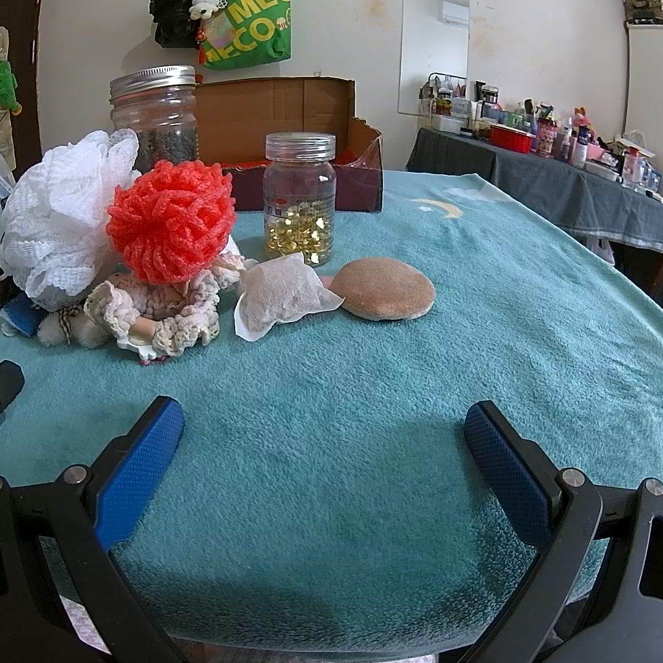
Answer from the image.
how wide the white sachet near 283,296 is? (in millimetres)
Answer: 44 mm
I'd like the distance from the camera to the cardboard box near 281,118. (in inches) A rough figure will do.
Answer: 19 in
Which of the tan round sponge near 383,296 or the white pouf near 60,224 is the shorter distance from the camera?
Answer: the white pouf
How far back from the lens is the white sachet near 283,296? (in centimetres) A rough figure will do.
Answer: 15 cm
